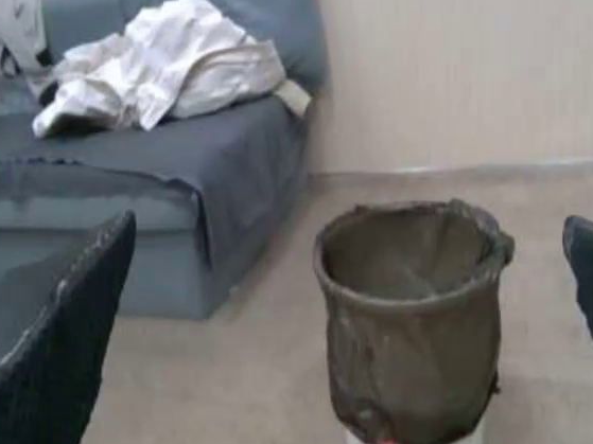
<question>Where in the image can you see the trash can?</question>
<answer>413,349</answer>
<question>Work out how far point 1,253 is from point 192,81. In inches, please. Number only.</question>
<answer>22.2</answer>
